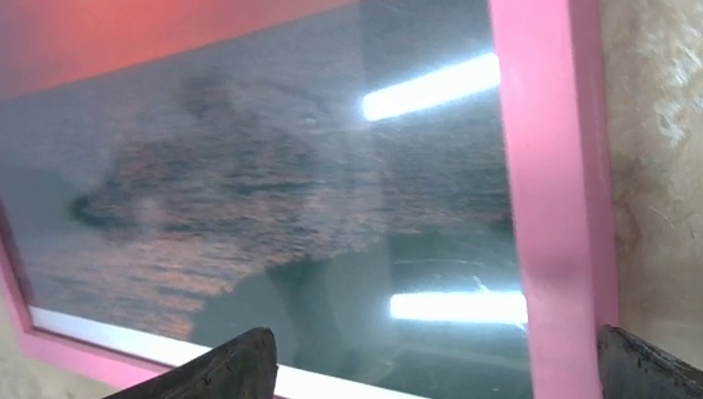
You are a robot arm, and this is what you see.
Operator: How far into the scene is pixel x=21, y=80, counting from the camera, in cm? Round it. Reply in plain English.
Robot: Relative to the camera, pixel x=21, y=80 sits at a depth of 35cm.
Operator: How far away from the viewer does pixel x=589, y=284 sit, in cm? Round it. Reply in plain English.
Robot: Pixel x=589, y=284 has a depth from the camera of 14cm.
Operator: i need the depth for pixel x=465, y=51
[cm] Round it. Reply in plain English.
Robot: The estimated depth of pixel x=465, y=51 from the camera is 16cm.
